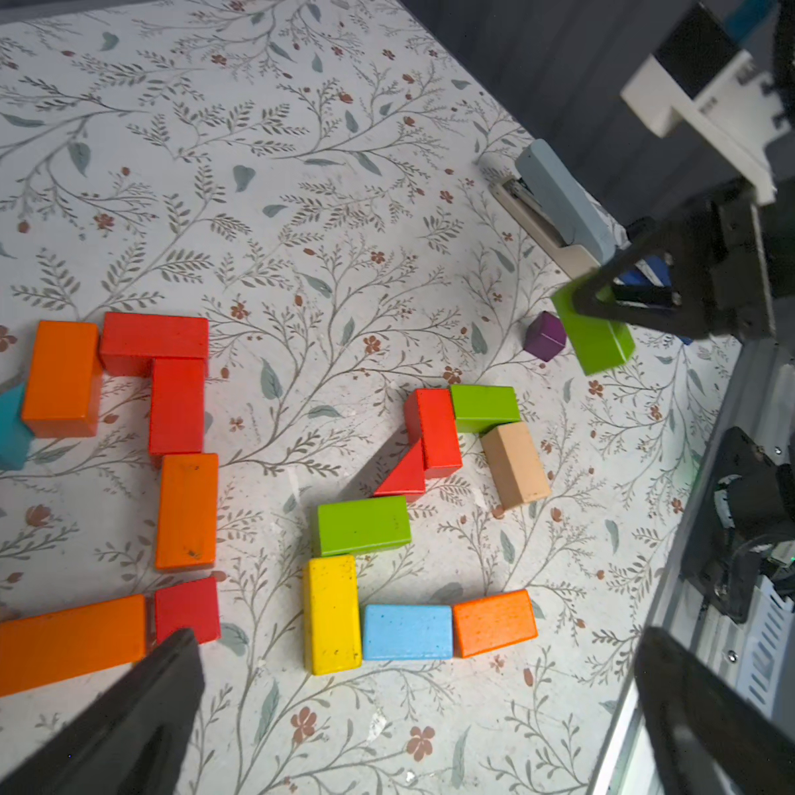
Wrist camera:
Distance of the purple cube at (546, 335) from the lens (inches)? 16.4 in
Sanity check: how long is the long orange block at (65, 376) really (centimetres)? 6.4 cm
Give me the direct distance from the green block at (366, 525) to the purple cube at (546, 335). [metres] 0.240 m
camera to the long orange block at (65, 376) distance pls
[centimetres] 25.5 cm
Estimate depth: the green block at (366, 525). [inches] 11.2 in
